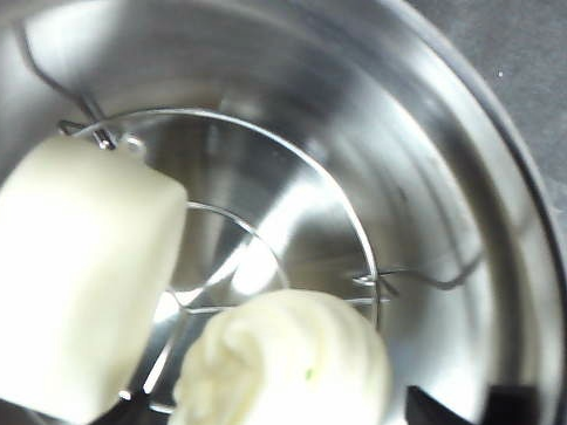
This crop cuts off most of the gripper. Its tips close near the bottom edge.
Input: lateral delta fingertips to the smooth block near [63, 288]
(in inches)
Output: Left 1.7 in.
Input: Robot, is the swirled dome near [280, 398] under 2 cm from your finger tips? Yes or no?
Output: Yes.
